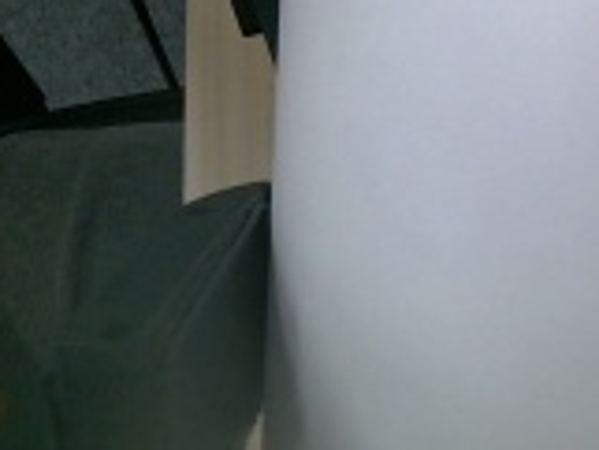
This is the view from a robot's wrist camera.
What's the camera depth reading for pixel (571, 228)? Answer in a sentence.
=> The distance from the camera to pixel (571, 228) is 6.8 cm.
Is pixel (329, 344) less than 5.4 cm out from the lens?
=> No.
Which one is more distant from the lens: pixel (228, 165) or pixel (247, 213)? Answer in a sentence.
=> Of pixel (228, 165) and pixel (247, 213), the one sitting further away is pixel (228, 165).
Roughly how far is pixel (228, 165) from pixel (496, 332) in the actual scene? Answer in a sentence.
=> The vector from pixel (228, 165) to pixel (496, 332) has a length of 21.1 cm.
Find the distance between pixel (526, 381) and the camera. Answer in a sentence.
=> Pixel (526, 381) sits 6.7 cm from the camera.
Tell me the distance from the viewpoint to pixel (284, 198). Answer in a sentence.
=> Pixel (284, 198) lies at roughly 8.6 cm from the camera.
